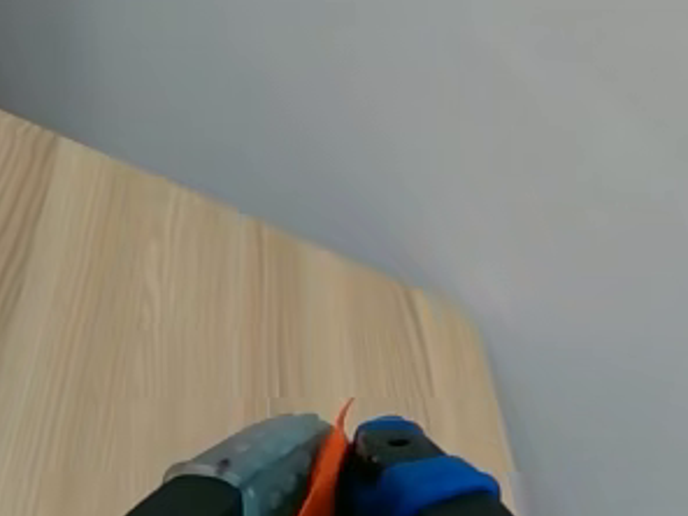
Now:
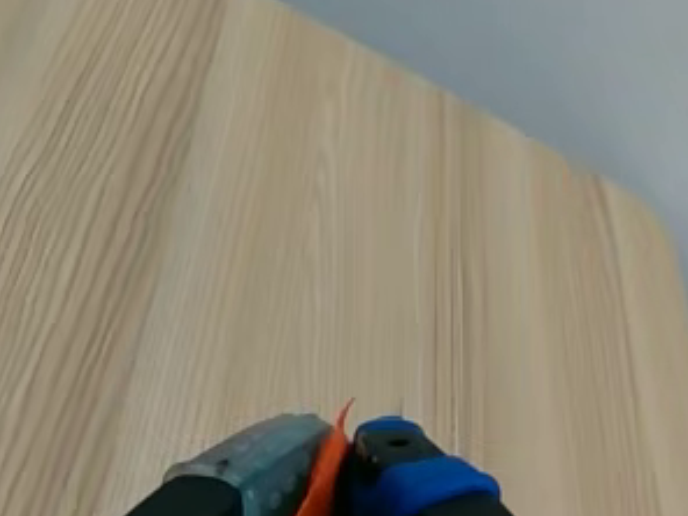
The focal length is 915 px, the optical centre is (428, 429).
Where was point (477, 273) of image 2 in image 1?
[293, 383]
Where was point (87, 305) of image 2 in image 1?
out of view
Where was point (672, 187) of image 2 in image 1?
[475, 293]
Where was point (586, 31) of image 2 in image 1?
[386, 164]
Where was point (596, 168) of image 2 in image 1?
[408, 280]
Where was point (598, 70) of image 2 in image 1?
[400, 197]
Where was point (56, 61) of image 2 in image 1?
out of view
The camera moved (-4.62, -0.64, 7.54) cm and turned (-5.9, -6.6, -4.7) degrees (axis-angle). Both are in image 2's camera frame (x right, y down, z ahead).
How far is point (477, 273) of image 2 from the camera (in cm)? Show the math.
In image 1: (293, 383)
Lens distortion: small
Corrected for the turn = (293, 383) rotated by (5.9, 6.6, 4.7) degrees = (407, 282)
Shift in x = 407 - 477 = -70 px
Pixels from centre = 407 - 428 = -21 px
Depth = (focal length × move right - pixels from centre × move ahead) / shift = (915 × (-4.62) - (-21) × 7.54) / (-70) = (-4227.3 - (-158.34)) / (-70) = -4068.96 / (-70) = 58.1 cm
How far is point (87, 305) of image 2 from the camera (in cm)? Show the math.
In image 1: out of view, so can't triangulate
Depth ≈ 41.6 cm
